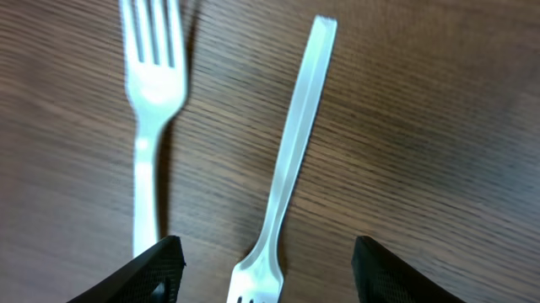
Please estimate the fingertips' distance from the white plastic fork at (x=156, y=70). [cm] 8.9
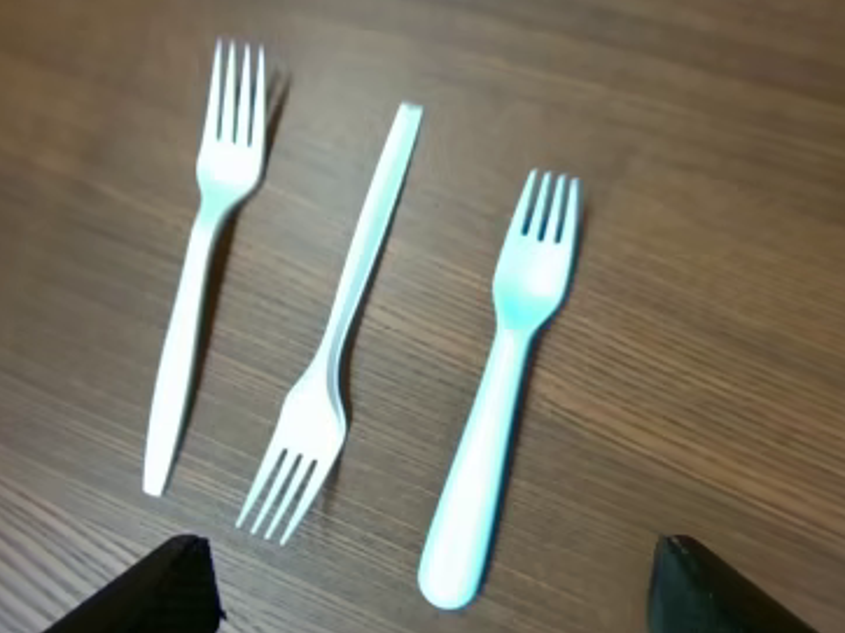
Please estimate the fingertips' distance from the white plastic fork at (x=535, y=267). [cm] 18.8
